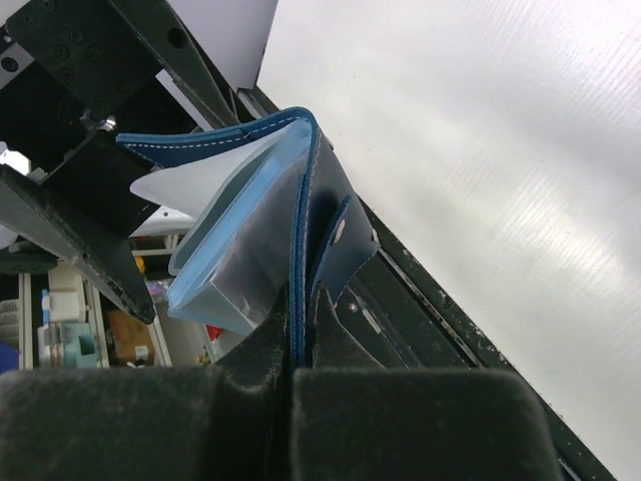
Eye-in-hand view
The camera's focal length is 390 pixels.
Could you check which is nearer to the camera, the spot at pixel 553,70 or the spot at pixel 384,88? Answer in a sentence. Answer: Between the spot at pixel 553,70 and the spot at pixel 384,88, the one closer to the camera is the spot at pixel 553,70.
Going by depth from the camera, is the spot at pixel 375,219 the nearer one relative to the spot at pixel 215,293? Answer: no
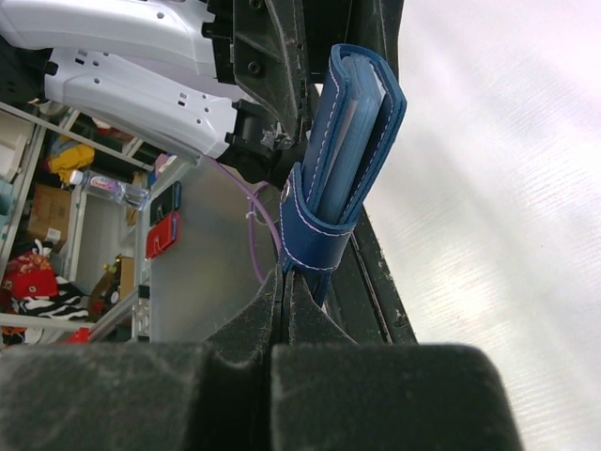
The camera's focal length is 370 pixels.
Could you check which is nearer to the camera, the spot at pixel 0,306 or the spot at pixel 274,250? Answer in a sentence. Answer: Between the spot at pixel 0,306 and the spot at pixel 274,250, the one closer to the camera is the spot at pixel 274,250.
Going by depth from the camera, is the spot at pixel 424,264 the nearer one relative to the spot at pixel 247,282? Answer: yes
